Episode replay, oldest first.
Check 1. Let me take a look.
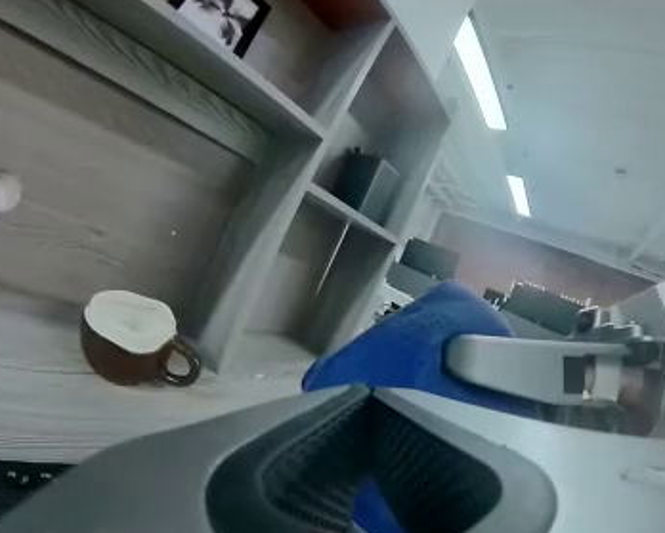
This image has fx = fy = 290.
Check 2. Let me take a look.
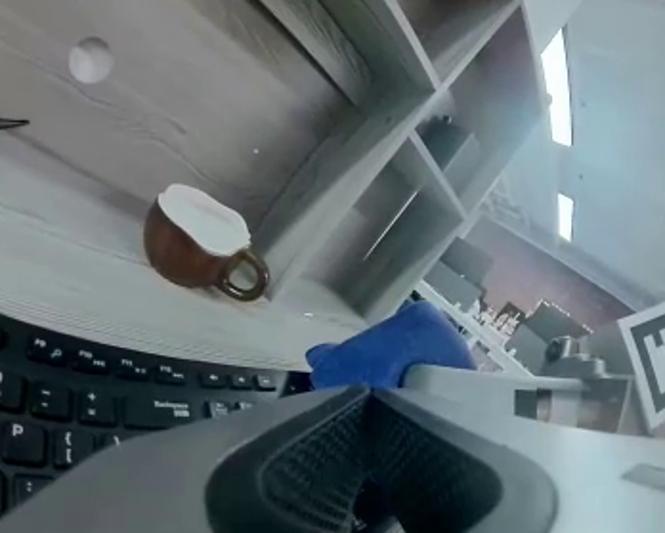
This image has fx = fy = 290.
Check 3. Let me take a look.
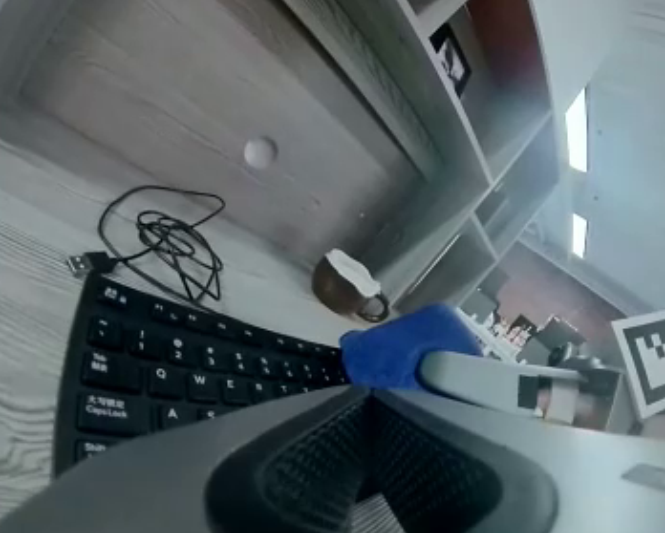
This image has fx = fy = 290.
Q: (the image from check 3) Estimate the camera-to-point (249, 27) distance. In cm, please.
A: I'd estimate 29.2 cm.
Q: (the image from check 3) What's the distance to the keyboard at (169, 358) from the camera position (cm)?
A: The keyboard at (169, 358) sits about 13.3 cm away.
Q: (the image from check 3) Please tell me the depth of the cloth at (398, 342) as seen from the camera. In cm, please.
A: Around 19.9 cm.
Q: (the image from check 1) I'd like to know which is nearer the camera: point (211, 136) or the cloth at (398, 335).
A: I'd say the cloth at (398, 335).
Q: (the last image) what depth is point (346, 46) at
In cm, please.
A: Roughly 33.6 cm.
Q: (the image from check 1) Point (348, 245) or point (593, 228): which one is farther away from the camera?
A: Point (593, 228), by depth.
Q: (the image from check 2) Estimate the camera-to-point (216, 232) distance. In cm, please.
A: Approximately 25.7 cm.
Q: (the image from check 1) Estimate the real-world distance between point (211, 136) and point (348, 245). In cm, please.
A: About 34.7 cm apart.
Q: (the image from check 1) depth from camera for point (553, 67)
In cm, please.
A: Its depth is about 160.4 cm.
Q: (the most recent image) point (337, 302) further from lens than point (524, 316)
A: No
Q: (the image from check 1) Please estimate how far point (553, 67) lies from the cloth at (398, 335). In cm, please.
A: Around 276.1 cm, point to point.
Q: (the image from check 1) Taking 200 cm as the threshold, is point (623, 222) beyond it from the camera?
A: Yes
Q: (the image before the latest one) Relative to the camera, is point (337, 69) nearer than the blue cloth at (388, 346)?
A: No
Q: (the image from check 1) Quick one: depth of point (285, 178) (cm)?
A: Approximately 37.0 cm.
